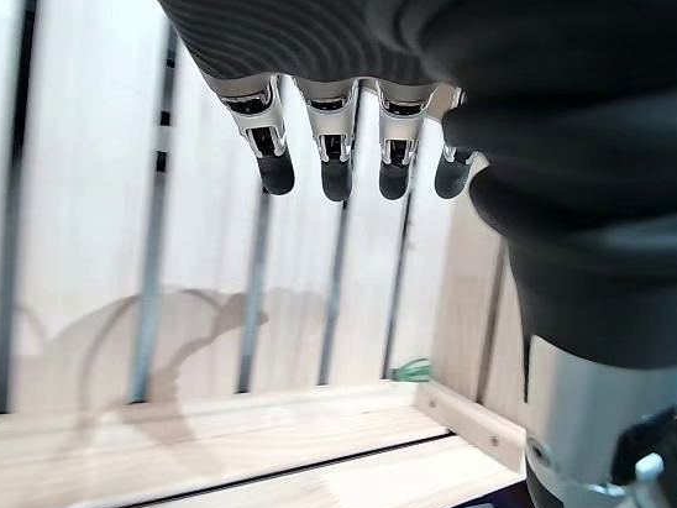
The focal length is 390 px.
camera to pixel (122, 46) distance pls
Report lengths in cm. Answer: approximately 25.7 centimeters
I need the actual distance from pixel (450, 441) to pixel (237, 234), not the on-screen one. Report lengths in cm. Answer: approximately 24.3 centimeters
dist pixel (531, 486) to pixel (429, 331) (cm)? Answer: approximately 33.7 centimeters
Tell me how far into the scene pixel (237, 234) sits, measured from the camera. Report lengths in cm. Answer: approximately 29.6 centimeters
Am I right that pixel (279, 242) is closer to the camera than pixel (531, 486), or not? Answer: no
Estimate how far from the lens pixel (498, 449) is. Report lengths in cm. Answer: approximately 30.2 centimeters
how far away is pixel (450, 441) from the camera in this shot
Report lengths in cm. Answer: approximately 31.3 centimeters
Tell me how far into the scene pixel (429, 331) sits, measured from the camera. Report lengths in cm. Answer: approximately 39.4 centimeters
